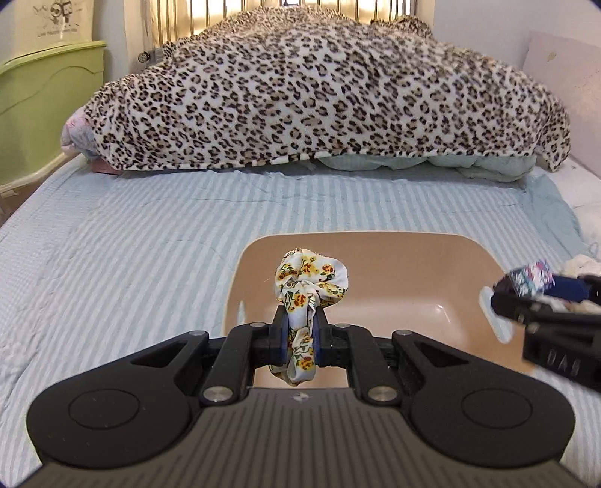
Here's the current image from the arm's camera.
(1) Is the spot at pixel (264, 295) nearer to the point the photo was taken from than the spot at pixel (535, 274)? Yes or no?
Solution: no
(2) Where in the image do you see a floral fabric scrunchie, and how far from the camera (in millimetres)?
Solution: (310, 280), 146 mm
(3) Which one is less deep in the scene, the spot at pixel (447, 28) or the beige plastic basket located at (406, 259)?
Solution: the beige plastic basket located at (406, 259)
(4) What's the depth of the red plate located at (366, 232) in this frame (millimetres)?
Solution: not in frame
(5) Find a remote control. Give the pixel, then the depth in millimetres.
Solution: not in the image
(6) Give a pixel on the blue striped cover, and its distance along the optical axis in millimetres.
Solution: (132, 244), 438 mm
